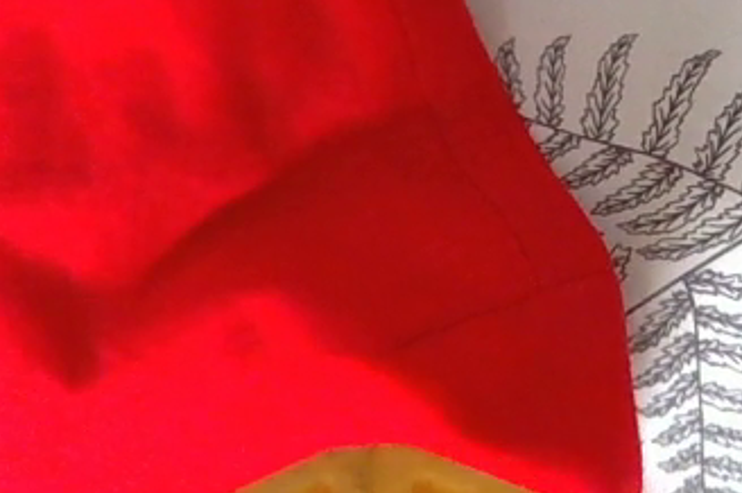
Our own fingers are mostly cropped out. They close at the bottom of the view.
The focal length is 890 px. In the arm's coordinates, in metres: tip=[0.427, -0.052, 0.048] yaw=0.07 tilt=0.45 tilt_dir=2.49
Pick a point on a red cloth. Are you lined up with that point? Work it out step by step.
Red cloth: pixel (89, 177)
Going straight down, the gripper lands at: (412, 427)
Gap right in the picture ≈ -0.046 m
Gap up in the picture ≈ 0.028 m
Picture right, in the arm's axes = (cos(yaw), sin(yaw)) = (cos(0.07), sin(0.07)) = (0.998, 0.070)
Picture up, in the arm's axes = (-sin(yaw), cos(yaw)) = (-0.070, 0.998)
Move = gap right * picture right + gap up * picture up = -0.046 * (0.998, 0.070) + 0.028 * (-0.070, 0.998) = (-0.048, 0.025) m
Target = tip + move = (0.427, -0.052) + (-0.048, 0.025) = (0.379, -0.027) m
Length of the move = sqrt((-0.048)^2 + 0.025^2) = 0.054 m
Lined up (within 0.02 m)? 0.054 >= 0.02, so no
